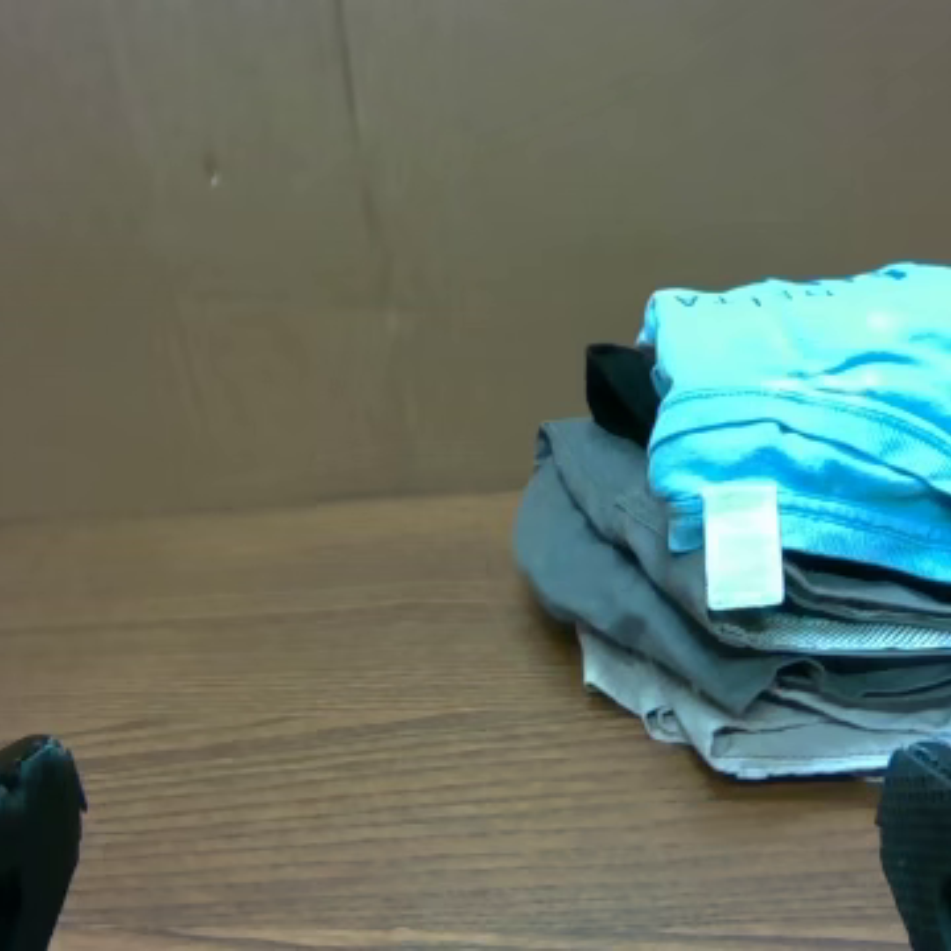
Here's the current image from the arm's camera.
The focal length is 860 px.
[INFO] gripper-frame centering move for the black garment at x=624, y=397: 76 millimetres right and 83 millimetres down.
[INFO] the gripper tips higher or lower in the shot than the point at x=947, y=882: Higher.
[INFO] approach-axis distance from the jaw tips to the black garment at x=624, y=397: 363 millimetres.
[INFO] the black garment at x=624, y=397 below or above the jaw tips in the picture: Above.
